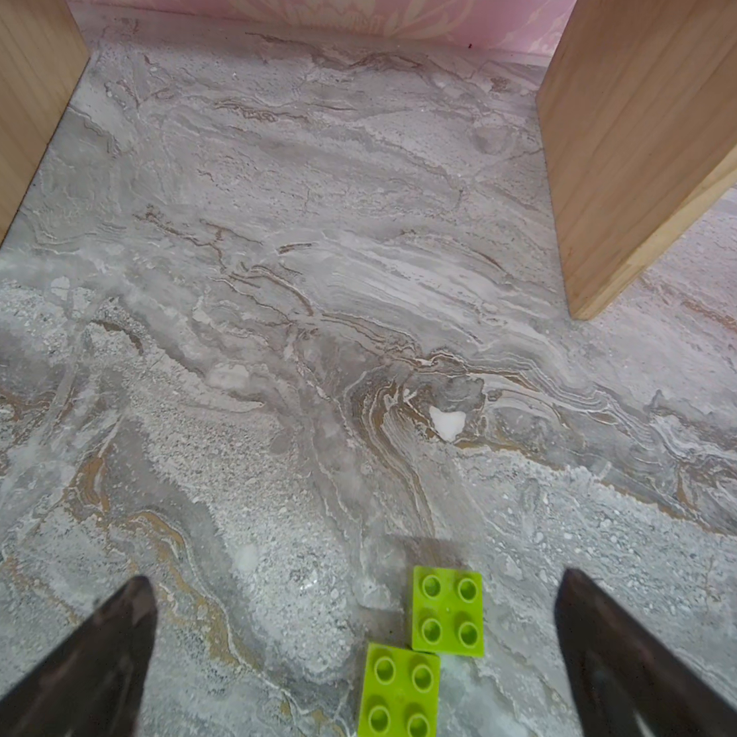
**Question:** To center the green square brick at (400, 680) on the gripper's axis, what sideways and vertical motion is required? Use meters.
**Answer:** Shift 0.018 m right and 0.119 m down.

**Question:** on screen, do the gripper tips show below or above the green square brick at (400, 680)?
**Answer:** In the picture, the gripper tips are above the green square brick at (400, 680).

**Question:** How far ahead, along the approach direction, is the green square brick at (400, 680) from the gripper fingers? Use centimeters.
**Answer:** 4.6 cm.

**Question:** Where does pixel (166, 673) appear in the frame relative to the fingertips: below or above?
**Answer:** In the frame, pixel (166, 673) is below the fingertips.

